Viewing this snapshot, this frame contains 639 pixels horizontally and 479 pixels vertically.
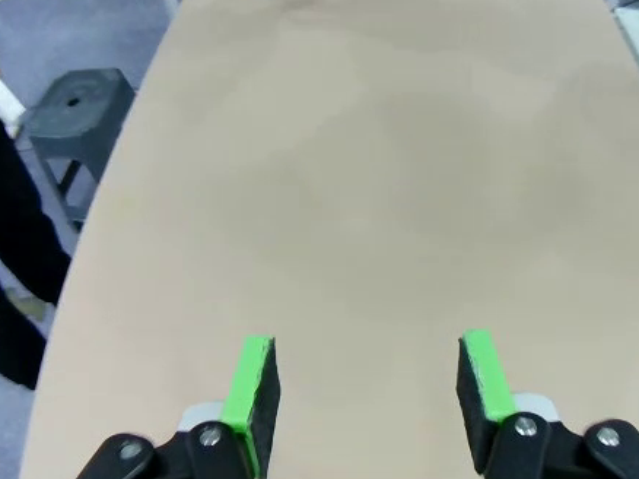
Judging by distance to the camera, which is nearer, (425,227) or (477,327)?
(477,327)

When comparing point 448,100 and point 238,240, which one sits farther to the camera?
point 448,100

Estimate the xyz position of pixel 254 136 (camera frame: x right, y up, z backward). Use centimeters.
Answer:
(-6.6, 10.3, -52.4)

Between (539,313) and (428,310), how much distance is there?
8.9 cm

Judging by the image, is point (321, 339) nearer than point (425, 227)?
Yes

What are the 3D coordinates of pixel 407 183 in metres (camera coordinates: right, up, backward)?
(0.080, 0.051, -0.473)

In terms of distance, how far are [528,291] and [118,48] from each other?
2.23m

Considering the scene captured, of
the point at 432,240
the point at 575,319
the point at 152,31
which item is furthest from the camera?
the point at 152,31

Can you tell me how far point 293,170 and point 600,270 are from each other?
0.957ft

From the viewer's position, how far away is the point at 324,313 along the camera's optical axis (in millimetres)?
413

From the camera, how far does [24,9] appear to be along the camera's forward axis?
252.3 cm

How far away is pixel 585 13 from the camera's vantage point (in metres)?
0.60

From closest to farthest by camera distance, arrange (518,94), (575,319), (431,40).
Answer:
(575,319)
(518,94)
(431,40)

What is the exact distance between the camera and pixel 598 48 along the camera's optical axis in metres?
0.56

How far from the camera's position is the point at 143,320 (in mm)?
425

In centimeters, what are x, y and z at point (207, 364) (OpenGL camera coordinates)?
(-8.8, -9.7, -39.9)

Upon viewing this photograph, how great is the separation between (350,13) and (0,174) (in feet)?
2.41

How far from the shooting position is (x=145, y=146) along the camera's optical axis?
0.53 metres

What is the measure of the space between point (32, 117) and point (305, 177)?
3.889 ft

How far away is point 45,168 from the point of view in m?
1.41

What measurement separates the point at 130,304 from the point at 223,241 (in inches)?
3.88

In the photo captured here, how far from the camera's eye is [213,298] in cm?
43.0

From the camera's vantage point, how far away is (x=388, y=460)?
346 mm
